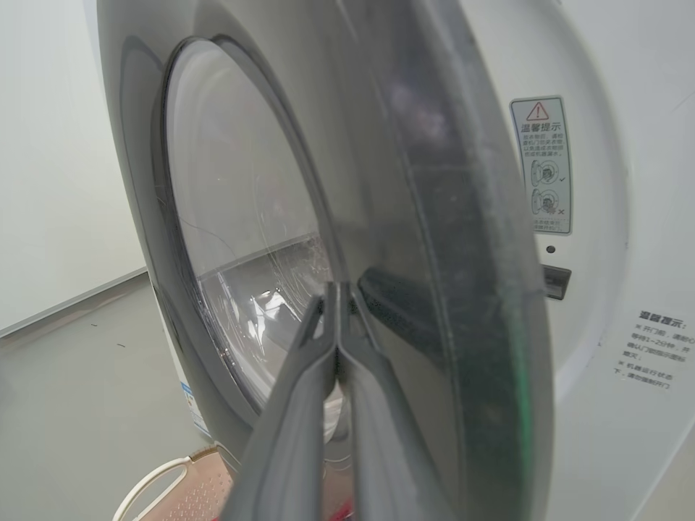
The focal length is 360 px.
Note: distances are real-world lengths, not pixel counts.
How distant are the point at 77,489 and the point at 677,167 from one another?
2.656ft

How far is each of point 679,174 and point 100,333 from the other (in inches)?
46.35

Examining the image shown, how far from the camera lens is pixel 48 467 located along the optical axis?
549mm

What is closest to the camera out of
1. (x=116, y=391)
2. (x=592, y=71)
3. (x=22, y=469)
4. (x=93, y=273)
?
(x=592, y=71)

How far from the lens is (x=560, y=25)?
19.9 cm

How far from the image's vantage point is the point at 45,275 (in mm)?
926

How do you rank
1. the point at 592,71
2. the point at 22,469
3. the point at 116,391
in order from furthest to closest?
the point at 116,391 → the point at 22,469 → the point at 592,71

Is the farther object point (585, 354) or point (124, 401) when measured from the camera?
point (124, 401)

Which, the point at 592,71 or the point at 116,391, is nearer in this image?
the point at 592,71

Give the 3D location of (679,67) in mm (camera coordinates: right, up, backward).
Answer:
(155, 90, -174)

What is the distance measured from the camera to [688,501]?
18.59 inches

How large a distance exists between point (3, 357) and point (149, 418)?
584 millimetres

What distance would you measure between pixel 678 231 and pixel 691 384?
0.289 feet

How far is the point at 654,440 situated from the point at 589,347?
0.069 metres

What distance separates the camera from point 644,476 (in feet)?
0.748

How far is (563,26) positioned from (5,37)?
1153 mm

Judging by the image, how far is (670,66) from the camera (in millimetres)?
176

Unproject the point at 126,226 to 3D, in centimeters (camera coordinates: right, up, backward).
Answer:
(-68.6, 10.6, -106.3)

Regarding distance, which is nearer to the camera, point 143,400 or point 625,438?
point 625,438

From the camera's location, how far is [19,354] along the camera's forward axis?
0.860m

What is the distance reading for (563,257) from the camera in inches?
9.18

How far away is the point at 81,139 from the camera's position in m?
0.938

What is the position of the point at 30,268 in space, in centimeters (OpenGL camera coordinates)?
(-86.6, -1.7, -89.7)
